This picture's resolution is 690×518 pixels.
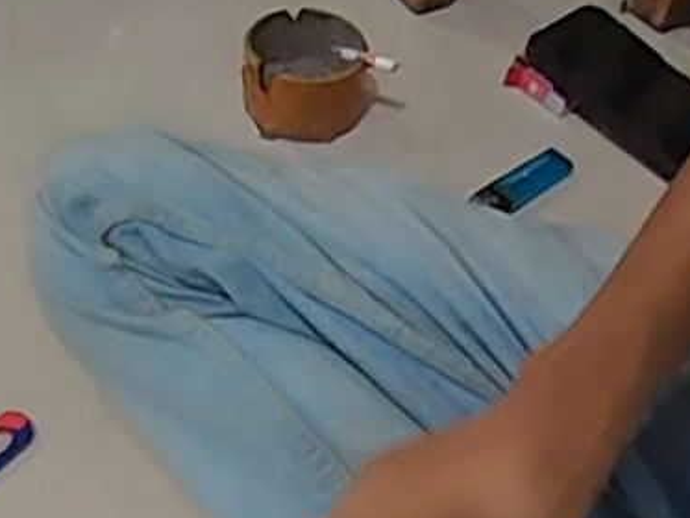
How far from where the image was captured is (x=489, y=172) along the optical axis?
0.705 metres

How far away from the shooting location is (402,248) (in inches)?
19.16

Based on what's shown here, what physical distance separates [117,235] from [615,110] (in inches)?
19.40

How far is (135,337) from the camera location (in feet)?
1.590

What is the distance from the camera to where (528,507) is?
356 millimetres

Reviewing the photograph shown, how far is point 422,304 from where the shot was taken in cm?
47.5

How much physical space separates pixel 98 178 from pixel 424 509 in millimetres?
231

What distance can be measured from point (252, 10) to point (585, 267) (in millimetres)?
507

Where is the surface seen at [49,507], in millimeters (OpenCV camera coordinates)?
(-145, 122, 503)

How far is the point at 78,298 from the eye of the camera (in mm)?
497

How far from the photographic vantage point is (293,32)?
0.730 metres

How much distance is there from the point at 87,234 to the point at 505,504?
0.783 ft

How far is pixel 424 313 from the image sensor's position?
0.474 meters

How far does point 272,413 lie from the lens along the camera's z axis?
46.3cm

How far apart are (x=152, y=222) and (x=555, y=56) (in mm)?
437

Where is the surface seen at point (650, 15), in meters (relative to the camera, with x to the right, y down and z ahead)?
(0.244, -0.194, 0.846)

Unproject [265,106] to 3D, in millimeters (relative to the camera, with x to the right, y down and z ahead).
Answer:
(-53, -100, 693)

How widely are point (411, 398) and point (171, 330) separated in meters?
0.114
